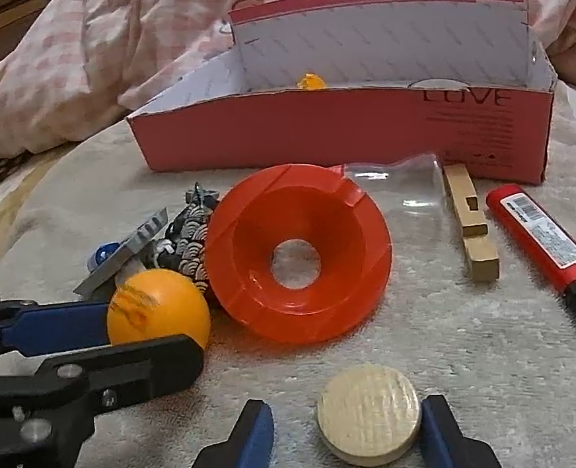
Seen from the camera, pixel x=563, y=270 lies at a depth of 122 mm.
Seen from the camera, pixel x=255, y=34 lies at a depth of 367 mm.
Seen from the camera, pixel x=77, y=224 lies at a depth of 277 mm.
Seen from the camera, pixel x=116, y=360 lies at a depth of 103 mm.
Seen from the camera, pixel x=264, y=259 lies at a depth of 165 mm.
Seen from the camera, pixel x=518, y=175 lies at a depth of 183 mm.
